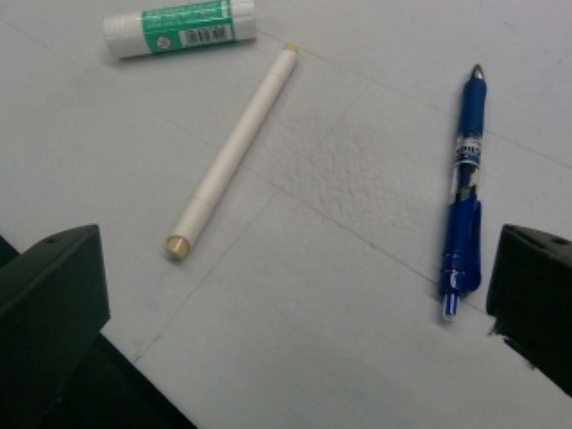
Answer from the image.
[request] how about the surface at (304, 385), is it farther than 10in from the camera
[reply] No.
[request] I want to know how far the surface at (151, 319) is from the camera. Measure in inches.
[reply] 6.9in.
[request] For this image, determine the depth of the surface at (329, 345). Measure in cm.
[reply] 16.8cm.
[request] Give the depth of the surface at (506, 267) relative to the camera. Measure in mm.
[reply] 89mm.
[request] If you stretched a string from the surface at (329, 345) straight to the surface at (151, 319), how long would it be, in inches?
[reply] 3.2in.
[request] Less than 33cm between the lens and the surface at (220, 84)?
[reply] Yes.
